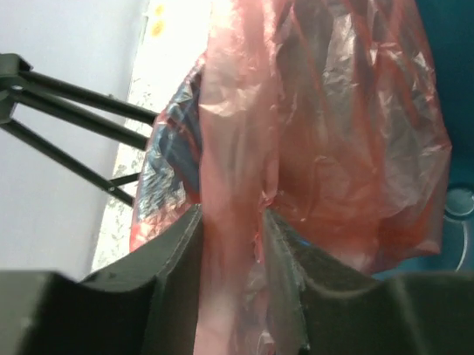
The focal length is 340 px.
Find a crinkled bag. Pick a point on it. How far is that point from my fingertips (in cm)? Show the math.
Where the fingertips would meet: at (234, 213), depth ≈ 14.9 cm
Crinkled bag: at (305, 116), depth ≈ 15.5 cm
Ahead = object depth - fingertip depth = 15.5 - 14.9 = 0.6 cm
Right of the fingertips ≈ 3.2 cm
Down from the fingertips ≈ -4.3 cm
Total distance = √(ahead² + right² + down²) = √(0.6² + 3.2² + (-4.3)²) = 5.4 cm
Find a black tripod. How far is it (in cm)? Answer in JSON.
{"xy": [1, 81], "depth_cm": 24.3}
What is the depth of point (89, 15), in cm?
57.6
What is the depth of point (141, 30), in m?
0.664
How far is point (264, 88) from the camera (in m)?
0.124
